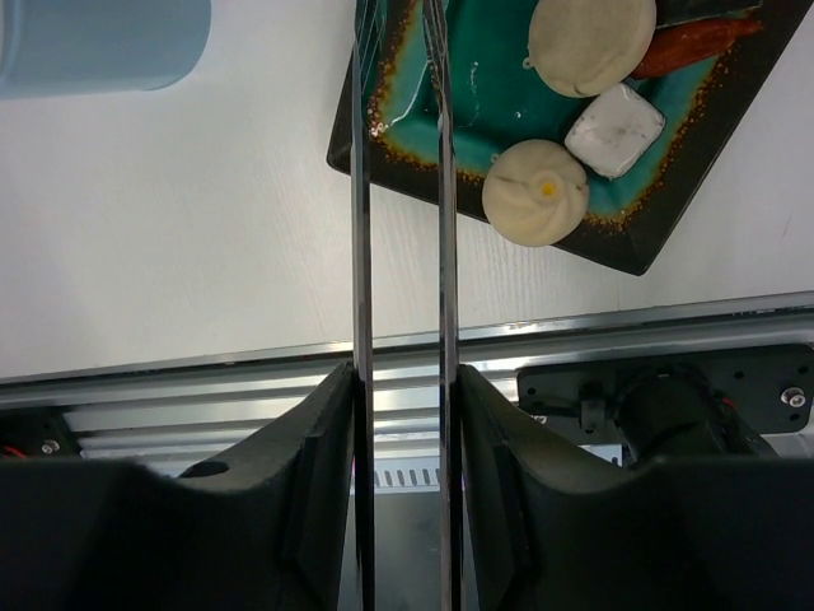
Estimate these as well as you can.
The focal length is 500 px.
<question>After a 30 centimeters push forward along its pointing axis, is the end effector still shy of the white cube located at (616, 130)? Answer yes or no.</question>
<answer>no</answer>
<question>Quick one: lateral offset from the jaws to the white cube located at (616, 130) in cm?</question>
<answer>11.0 centimeters to the right</answer>
<question>How much more forward travel do the fingers need to be level with the dark teal-centred plate located at (635, 242) in cm?</question>
<answer>~14.3 centimeters</answer>
<question>In order to align with the dark teal-centred plate located at (635, 242), should the arm translate left or right?</question>
<answer>right</answer>
<question>Is the aluminium rail located at (571, 332) leftward or rightward of the gripper?</question>
<answer>right</answer>
